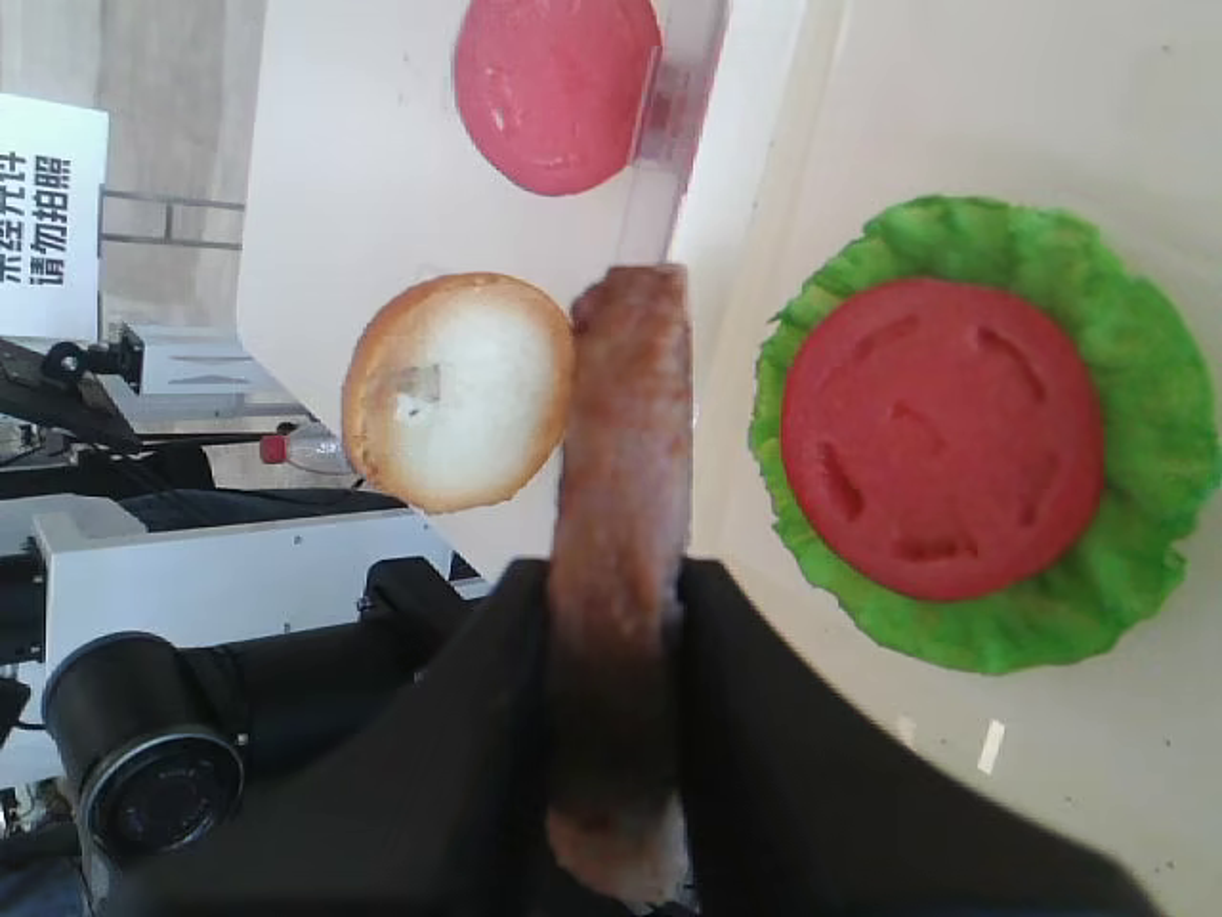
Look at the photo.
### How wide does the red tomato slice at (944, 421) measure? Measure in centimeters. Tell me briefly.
Around 8.3cm across.

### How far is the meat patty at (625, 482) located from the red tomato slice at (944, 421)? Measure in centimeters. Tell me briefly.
About 15.5cm.

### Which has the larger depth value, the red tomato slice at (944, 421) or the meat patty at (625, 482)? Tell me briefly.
I'd go with the red tomato slice.

